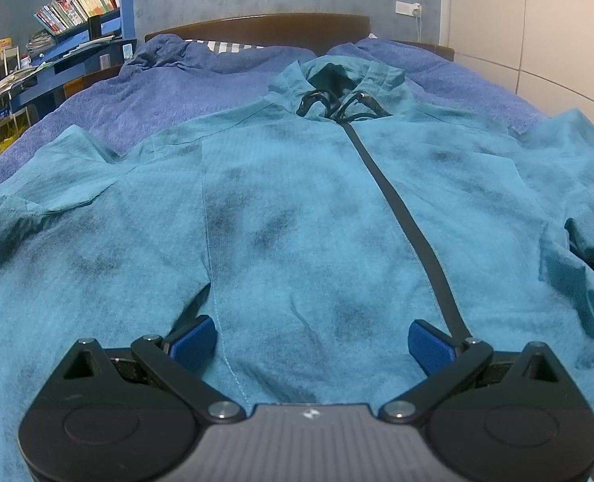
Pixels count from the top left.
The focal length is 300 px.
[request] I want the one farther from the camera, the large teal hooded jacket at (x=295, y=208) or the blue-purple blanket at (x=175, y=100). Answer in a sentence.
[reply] For the large teal hooded jacket at (x=295, y=208) versus the blue-purple blanket at (x=175, y=100), the deeper object is the blue-purple blanket.
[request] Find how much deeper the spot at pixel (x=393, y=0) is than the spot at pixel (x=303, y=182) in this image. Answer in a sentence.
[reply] The difference in camera distance, the spot at pixel (x=393, y=0) minus the spot at pixel (x=303, y=182), is 137.8 cm.
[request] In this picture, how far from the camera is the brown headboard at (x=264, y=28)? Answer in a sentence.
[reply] In this image, the depth of the brown headboard at (x=264, y=28) is roughly 163.0 cm.
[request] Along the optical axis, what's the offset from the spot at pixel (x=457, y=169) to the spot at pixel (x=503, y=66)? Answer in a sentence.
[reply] Taking the spot at pixel (x=457, y=169) as the reference, the spot at pixel (x=503, y=66) is farther away by 100.0 cm.
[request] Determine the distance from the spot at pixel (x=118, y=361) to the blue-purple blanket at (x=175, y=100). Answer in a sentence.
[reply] The segment joining the spot at pixel (x=118, y=361) and the blue-purple blanket at (x=175, y=100) has a length of 79.7 cm.
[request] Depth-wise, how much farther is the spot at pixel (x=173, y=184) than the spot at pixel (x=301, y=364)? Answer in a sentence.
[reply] Subtracting the depth of the spot at pixel (x=301, y=364) from that of the spot at pixel (x=173, y=184) gives 10.2 cm.
